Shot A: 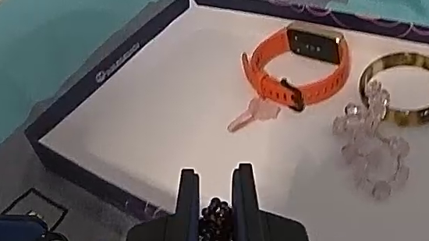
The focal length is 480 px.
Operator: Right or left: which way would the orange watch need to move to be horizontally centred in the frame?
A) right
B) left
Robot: B)
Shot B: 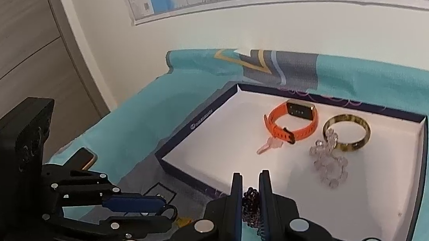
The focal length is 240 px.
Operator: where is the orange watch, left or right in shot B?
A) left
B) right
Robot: B)
